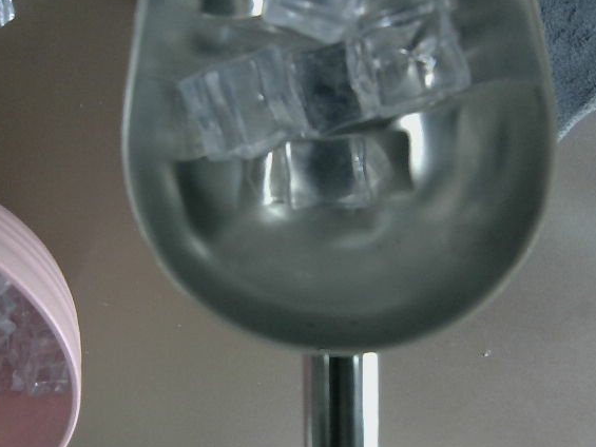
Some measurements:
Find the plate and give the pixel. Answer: Not visible
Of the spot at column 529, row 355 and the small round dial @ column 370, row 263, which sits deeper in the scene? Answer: Small round dial not visible
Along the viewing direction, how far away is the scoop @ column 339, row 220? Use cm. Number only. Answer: 11.6
